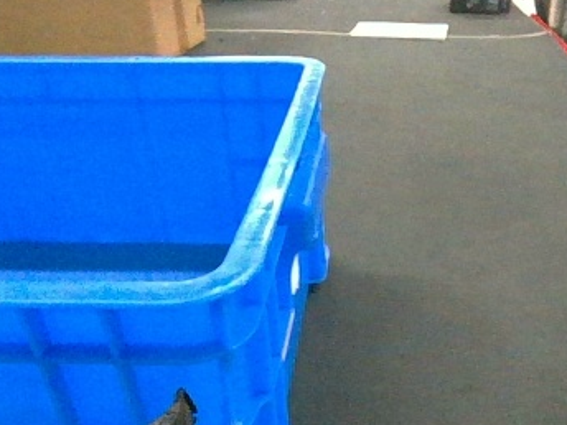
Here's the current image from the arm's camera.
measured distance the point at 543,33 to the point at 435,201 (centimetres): 99.6
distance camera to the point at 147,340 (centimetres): 24.9
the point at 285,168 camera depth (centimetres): 33.6
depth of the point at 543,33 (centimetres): 149.2
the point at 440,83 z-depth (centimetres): 110.8
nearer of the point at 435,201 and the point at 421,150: point at 435,201
